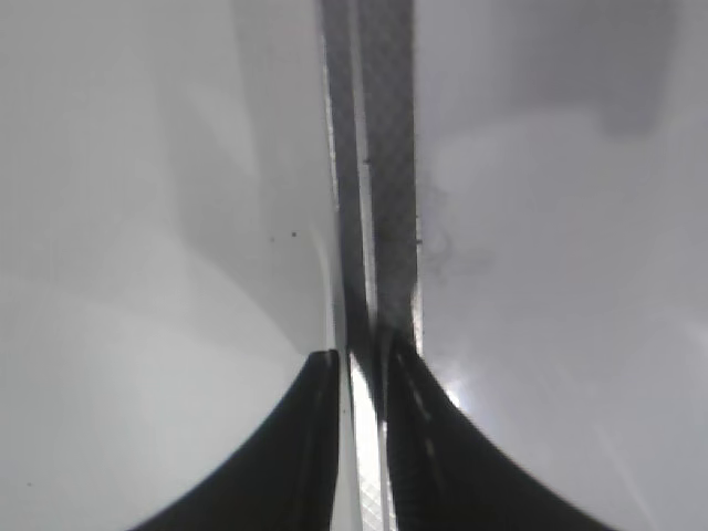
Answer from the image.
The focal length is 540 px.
Input: How far away from the viewer does the surface at column 696, row 471 sit? (Unit: inches)
Output: 5.5 in
Input: Tell me the distance between the surface at column 10, row 439 and the surface at column 24, row 148. (Unit: inches)
Output: 2.9 in
Input: How much distance separates the camera from the surface at column 24, row 148? (Unit: inches)
Output: 4.1 in
Input: How far is the surface at column 73, row 345 from me, looking through this camera? (Unit: inches)
Output: 4.8 in
Input: i need the depth for the surface at column 152, row 291
(Unit: inches)
Output: 4.6 in
Input: What is the distance between the surface at column 152, row 291 and the surface at column 696, row 471, measured point to point? (Unit: inches)
Output: 5.5 in
Input: Please tell me the depth of the surface at column 125, row 332 as seen from the camera. (Unit: inches)
Output: 4.7 in
